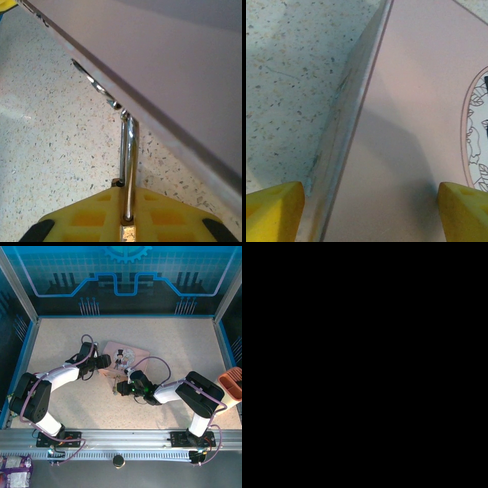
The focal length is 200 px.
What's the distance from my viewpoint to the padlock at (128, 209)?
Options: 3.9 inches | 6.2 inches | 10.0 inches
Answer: 3.9 inches
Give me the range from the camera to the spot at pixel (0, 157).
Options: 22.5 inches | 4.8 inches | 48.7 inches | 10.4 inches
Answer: 10.4 inches
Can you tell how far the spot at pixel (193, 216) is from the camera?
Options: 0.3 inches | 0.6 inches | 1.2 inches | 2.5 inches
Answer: 2.5 inches
